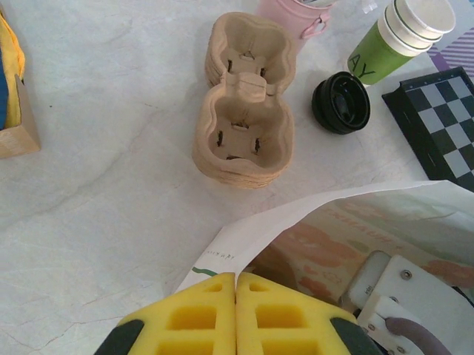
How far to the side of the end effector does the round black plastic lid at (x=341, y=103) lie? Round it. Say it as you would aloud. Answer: Right by seventeen centimetres
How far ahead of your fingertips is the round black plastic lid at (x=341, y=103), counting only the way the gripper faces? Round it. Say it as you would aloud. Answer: Thirty-eight centimetres
